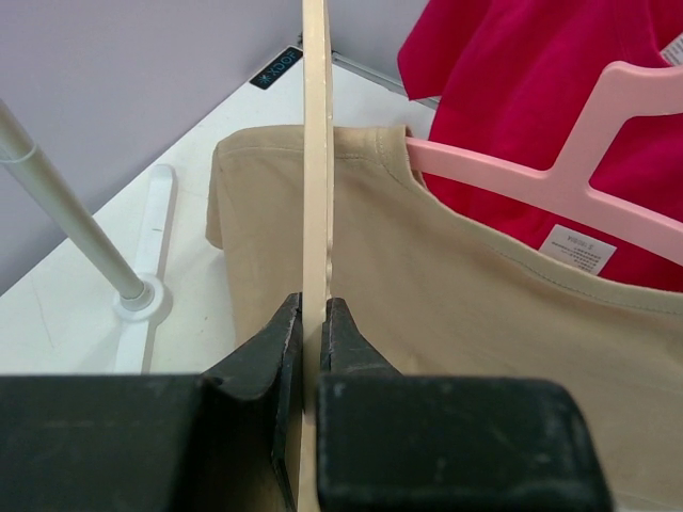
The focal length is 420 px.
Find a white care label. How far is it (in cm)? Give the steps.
Location: (572, 248)
Endpoints: (548, 238), (606, 261)
Size in the image = √((606 - 548)² + (261 - 238)²) = 62 px
Actual size ≈ 3.0 cm
Distance = focal length × actual size / size in the image = 420 × 3.0 / 62 = 20.3 cm
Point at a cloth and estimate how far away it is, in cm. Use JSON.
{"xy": [513, 66], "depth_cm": 37.7}
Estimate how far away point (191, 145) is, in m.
0.592
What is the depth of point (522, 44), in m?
0.361
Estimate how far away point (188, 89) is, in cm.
57.6
